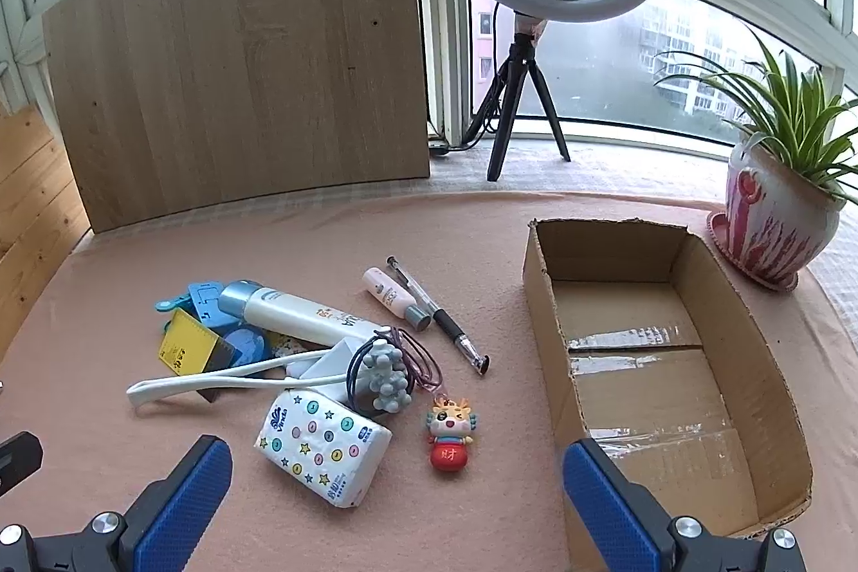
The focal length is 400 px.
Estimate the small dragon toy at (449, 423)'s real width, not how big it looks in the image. Around 2.7 centimetres, I'd say.
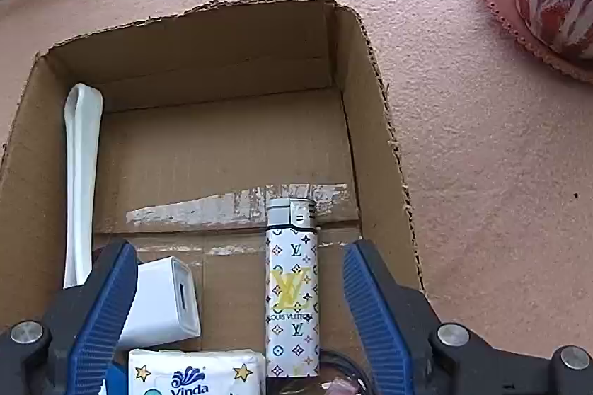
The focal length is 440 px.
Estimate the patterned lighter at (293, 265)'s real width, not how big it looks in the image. Around 2.2 centimetres, I'd say.
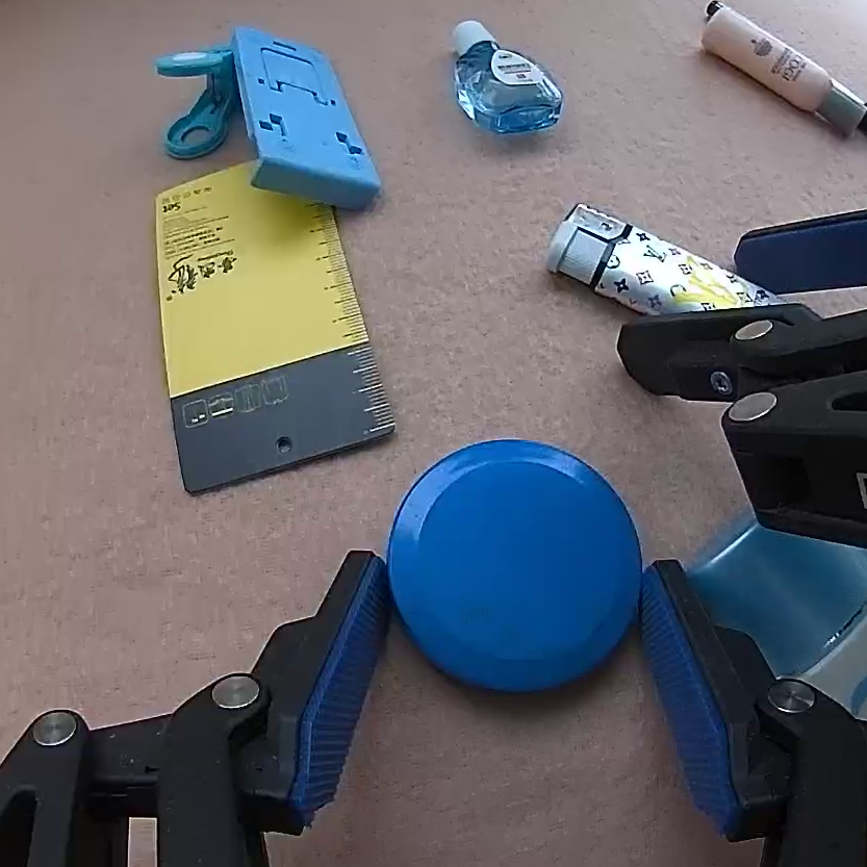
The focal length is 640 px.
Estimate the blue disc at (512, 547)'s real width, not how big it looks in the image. Around 4.6 centimetres, I'd say.
